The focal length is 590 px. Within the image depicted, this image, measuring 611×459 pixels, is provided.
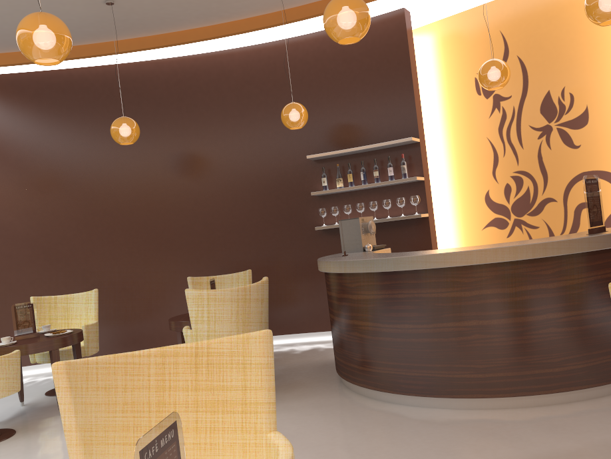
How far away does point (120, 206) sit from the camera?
7.62m

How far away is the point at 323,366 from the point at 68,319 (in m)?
2.92

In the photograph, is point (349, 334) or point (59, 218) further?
point (59, 218)

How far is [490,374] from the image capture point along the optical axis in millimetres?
3960

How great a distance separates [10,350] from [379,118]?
15.0ft

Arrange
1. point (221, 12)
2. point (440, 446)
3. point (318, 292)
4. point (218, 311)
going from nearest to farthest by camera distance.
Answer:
1. point (440, 446)
2. point (218, 311)
3. point (221, 12)
4. point (318, 292)

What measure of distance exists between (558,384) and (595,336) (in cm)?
41

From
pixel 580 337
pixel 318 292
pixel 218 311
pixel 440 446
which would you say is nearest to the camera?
pixel 440 446

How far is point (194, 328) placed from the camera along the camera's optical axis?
4.72m

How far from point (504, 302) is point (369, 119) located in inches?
145

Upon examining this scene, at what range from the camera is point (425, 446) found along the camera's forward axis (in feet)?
11.4

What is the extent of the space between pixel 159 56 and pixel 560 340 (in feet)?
20.0

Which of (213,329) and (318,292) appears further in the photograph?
(318,292)

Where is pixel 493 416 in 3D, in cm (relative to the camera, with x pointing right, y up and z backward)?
(124, -123, -385)

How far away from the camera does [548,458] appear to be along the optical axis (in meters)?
3.10

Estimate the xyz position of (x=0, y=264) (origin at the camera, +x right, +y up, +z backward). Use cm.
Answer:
(-383, -44, -747)

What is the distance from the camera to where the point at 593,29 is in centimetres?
625

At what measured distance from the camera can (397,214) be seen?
699 centimetres

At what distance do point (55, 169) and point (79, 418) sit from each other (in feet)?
20.7

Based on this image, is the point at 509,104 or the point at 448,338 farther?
the point at 509,104

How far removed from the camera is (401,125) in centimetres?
691

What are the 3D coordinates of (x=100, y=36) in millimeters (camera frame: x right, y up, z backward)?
(-2477, 2327, -7204)

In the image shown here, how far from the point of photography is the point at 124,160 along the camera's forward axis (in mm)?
7634
